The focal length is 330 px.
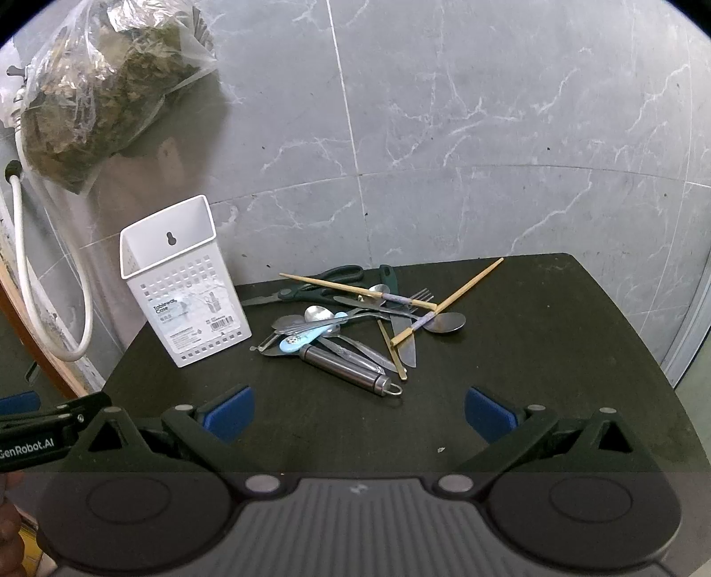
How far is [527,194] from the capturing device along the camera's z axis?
0.39 meters

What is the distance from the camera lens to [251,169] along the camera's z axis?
0.39 metres

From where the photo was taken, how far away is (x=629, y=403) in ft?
0.71

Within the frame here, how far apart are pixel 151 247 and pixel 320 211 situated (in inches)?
8.92

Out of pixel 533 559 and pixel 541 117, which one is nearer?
pixel 533 559

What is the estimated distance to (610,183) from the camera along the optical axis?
35.4cm

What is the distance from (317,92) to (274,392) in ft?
1.13

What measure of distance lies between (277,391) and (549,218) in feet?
1.38

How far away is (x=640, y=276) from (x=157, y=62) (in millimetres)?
764

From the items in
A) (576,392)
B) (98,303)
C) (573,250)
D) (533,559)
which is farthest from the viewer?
(98,303)

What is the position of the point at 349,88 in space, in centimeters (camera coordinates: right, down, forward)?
(-1.0, -26.2, 33.0)

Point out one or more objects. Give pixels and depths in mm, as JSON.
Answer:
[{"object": "white perforated tableware case", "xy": [184, 284], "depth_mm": 322}, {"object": "dark table", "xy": [555, 355], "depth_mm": 287}, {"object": "grey marble-tiled wall", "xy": [489, 132], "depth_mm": 349}, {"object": "steel-handled peeler", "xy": [350, 365], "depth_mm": 307}]

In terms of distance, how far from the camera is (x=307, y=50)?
0.30 meters

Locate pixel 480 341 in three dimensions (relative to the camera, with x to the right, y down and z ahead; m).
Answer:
(0.126, 0.032, 0.322)

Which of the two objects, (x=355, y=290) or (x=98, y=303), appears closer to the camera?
(x=355, y=290)

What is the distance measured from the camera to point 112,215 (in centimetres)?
43.0

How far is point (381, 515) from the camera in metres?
0.05

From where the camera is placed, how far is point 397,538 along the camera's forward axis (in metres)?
0.04
